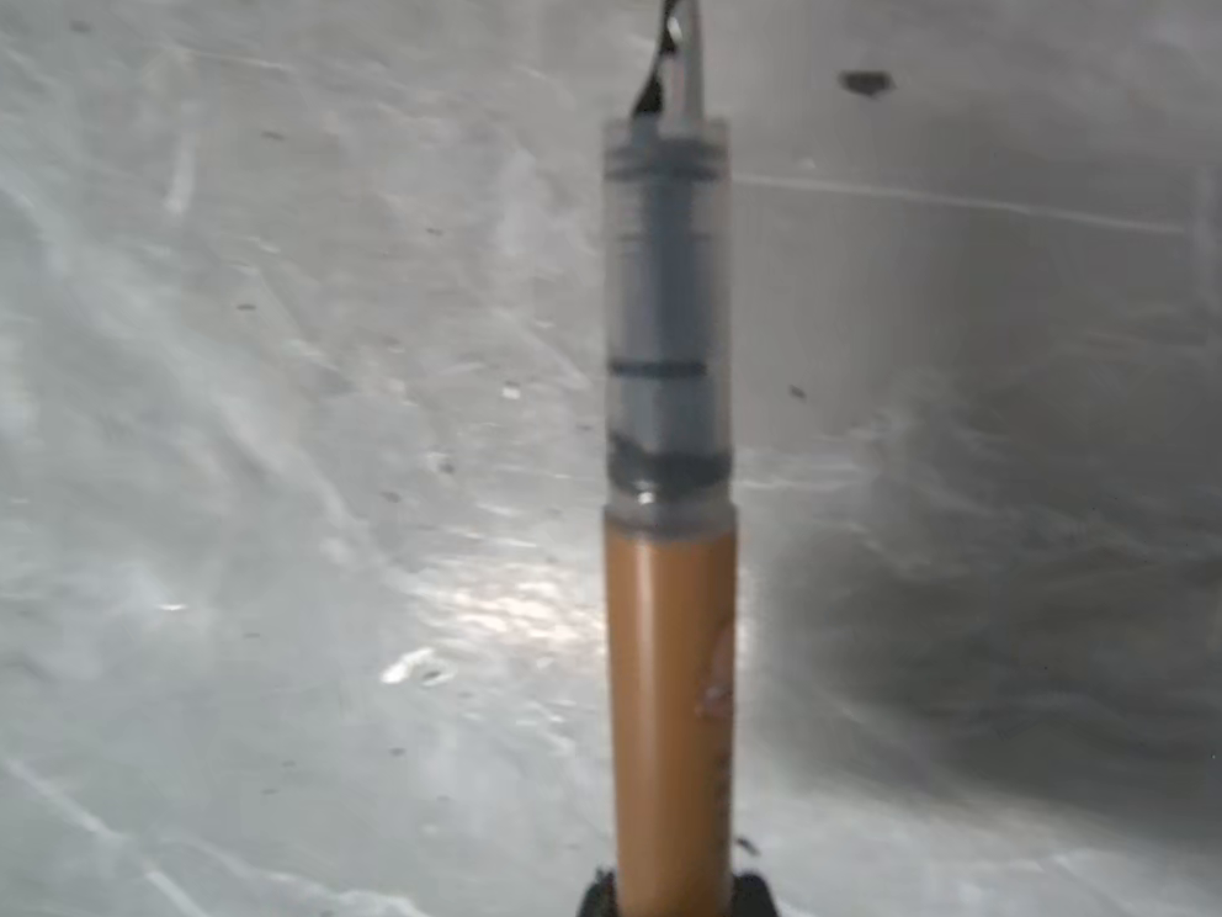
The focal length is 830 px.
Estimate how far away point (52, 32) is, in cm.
14.8
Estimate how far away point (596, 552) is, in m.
0.136
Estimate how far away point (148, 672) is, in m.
0.168
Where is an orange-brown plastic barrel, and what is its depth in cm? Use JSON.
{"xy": [668, 578], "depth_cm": 7.2}
